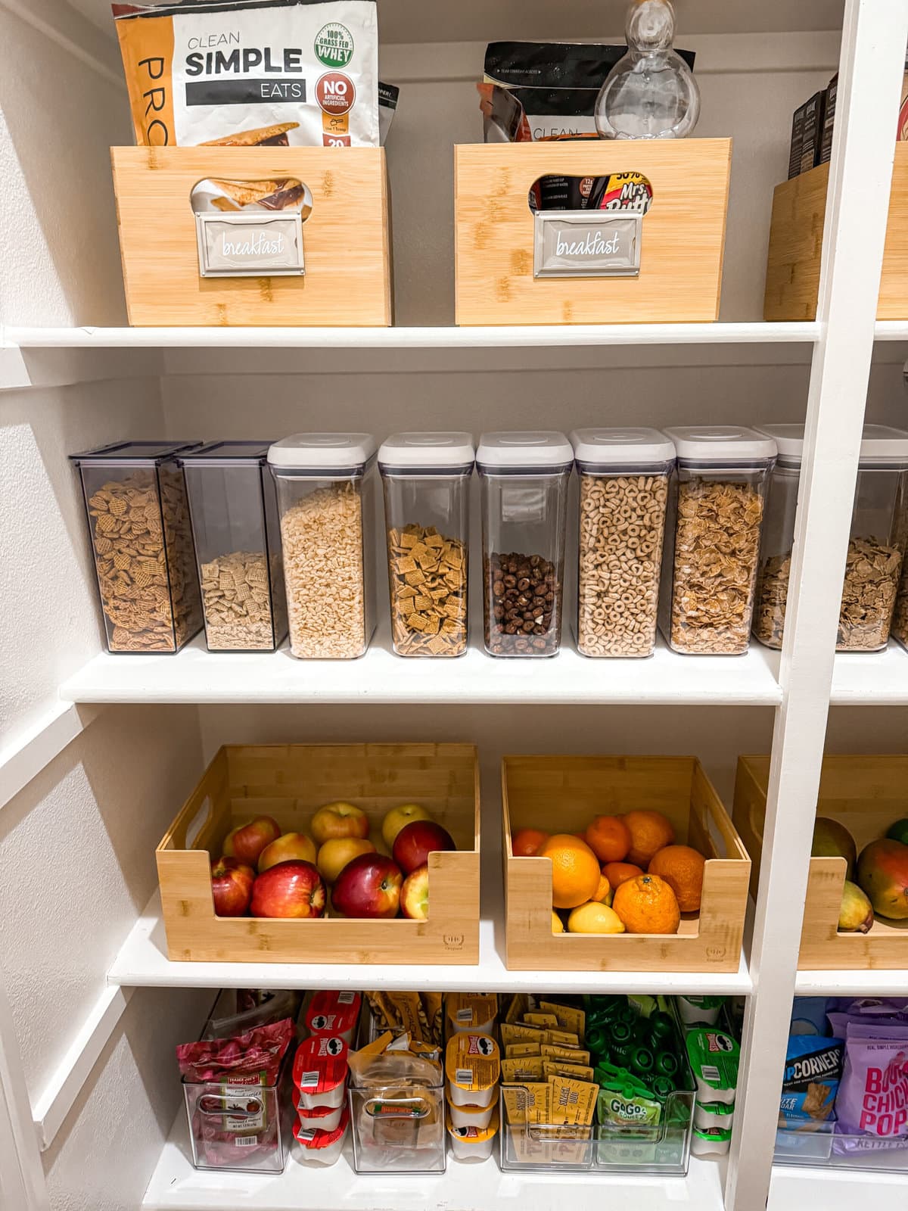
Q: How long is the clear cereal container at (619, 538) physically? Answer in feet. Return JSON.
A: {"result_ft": 0.8}
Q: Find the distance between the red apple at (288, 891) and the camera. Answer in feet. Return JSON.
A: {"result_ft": 4.4}
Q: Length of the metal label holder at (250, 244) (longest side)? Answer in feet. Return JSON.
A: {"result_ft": 0.3}
